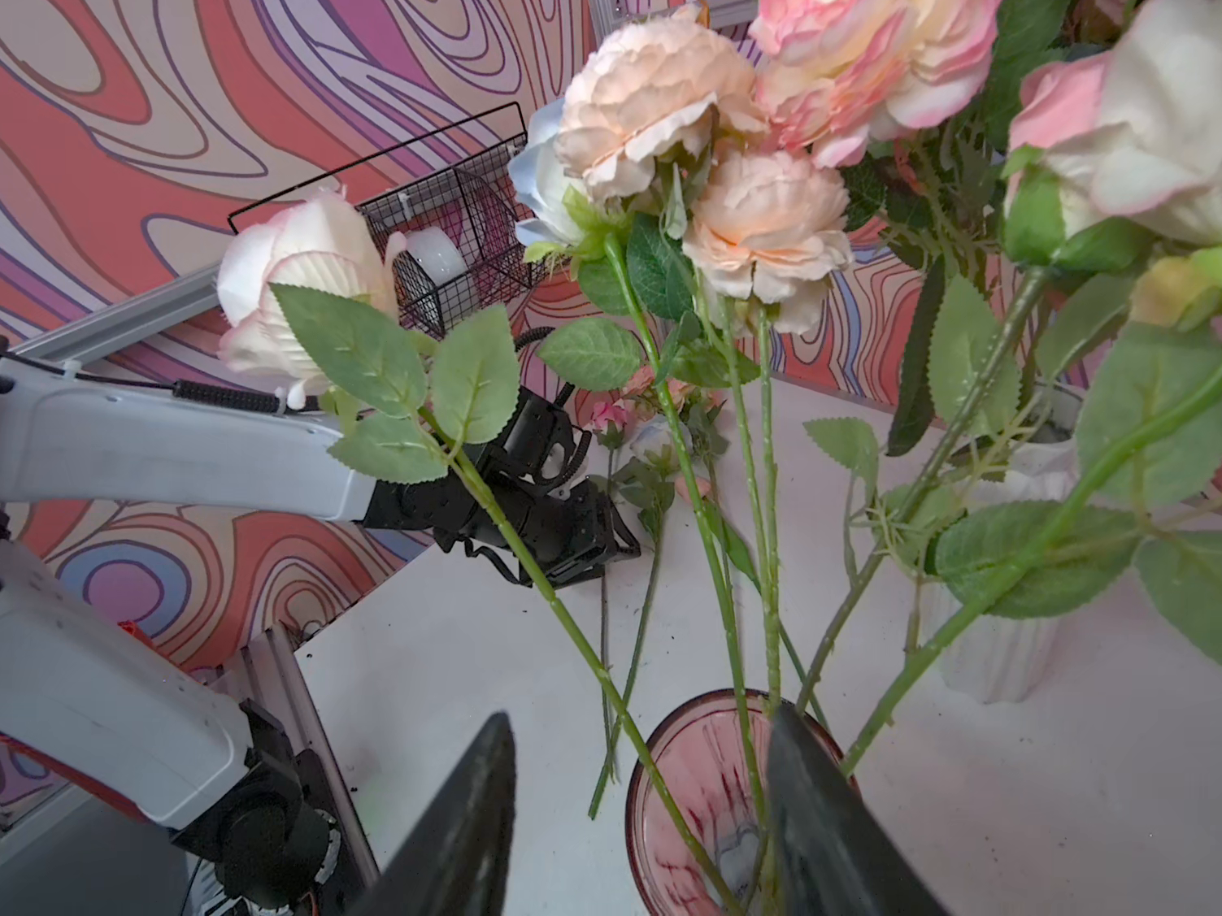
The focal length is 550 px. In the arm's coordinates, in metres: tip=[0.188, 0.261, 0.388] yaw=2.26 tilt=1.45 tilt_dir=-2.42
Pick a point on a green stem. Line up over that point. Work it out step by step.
Green stem: pixel (611, 243)
Where the gripper would land: below the picture
Error right in the picture ≈ -0.002 m
Error up in the picture ≈ 0.205 m
Picture right, in the arm's axes = (cos(yaw), sin(yaw)) = (cos(2.26), sin(2.26)) = (-0.636, 0.772)
Picture up, in the arm's axes = (-sin(yaw), cos(yaw)) = (-0.772, -0.636)
Move = error right × picture right + error up × picture up = -0.002 × (-0.636, 0.772) + 0.205 × (-0.772, -0.636) = (-0.157, -0.132) m
New position = tip + move = (0.188, 0.261) + (-0.157, -0.132) = (0.031, 0.129) m
Distance to move = √((-0.157)² + (-0.132)²) = 0.205 m
Already lined up (within 0.02 m)? 0.205 ≥ 0.02, so no
